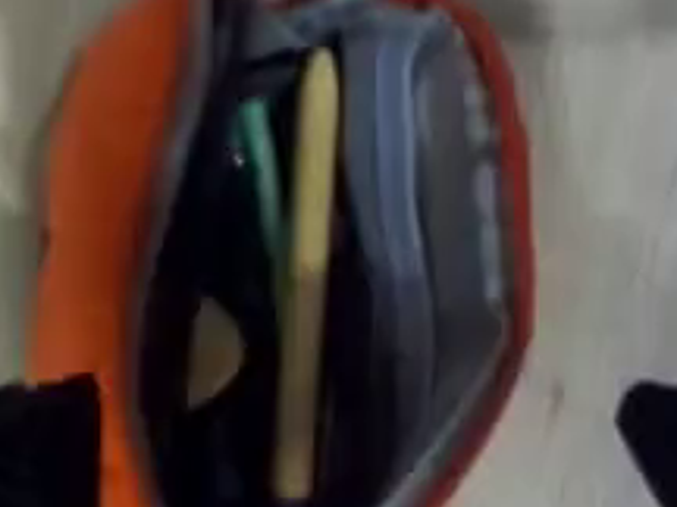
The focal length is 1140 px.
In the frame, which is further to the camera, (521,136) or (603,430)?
(603,430)

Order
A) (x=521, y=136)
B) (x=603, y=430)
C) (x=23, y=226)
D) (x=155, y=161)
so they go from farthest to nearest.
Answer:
1. (x=603, y=430)
2. (x=23, y=226)
3. (x=521, y=136)
4. (x=155, y=161)

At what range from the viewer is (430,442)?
254mm

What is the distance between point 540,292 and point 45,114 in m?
0.156

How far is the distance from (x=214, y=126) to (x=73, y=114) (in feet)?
0.116

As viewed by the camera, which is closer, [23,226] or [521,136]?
[521,136]

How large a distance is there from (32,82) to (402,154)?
0.102 metres

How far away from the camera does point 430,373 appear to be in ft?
0.913

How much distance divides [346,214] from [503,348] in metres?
0.069

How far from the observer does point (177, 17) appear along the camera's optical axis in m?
0.235

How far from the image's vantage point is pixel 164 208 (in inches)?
8.97

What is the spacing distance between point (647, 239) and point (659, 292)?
0.056 ft

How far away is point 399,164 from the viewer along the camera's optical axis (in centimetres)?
28.9

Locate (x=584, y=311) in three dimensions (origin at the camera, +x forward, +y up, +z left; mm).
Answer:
(363, -18, -71)

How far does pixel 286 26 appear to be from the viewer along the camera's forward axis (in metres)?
0.285

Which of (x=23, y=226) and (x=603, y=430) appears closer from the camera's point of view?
(x=23, y=226)

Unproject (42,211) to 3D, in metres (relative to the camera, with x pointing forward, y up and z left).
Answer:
(0.311, 0.012, 0.082)

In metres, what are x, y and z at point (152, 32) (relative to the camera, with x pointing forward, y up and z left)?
(0.239, 0.046, 0.039)

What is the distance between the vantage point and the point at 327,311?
30.0 cm

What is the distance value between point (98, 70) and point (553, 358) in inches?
6.85

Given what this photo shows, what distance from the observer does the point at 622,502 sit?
375mm

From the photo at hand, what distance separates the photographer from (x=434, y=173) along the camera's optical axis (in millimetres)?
283

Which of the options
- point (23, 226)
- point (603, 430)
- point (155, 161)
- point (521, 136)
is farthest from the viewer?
point (603, 430)
